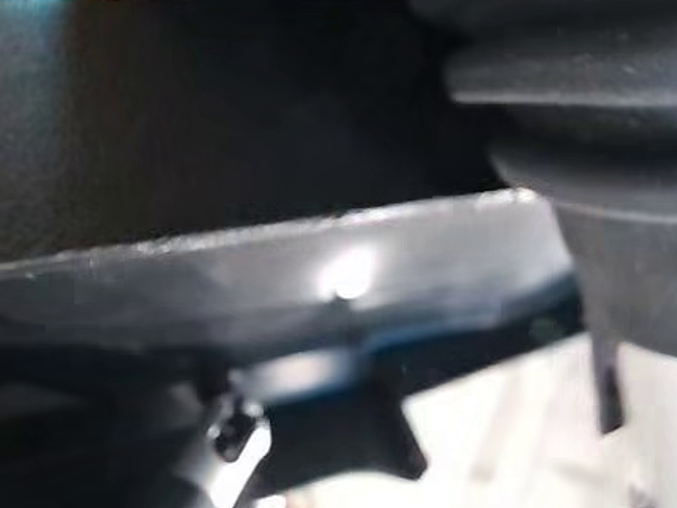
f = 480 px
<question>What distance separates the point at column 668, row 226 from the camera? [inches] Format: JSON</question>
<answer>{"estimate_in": 2.8}</answer>
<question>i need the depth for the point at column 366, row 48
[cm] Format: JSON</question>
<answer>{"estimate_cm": 8.4}</answer>
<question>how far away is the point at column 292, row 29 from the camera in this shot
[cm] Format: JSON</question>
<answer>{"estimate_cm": 8.4}</answer>
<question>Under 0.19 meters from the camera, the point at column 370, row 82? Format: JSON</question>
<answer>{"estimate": true}</answer>
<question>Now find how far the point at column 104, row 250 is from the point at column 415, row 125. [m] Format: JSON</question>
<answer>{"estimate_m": 0.057}</answer>
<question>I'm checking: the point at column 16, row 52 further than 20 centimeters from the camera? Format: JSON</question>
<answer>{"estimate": false}</answer>
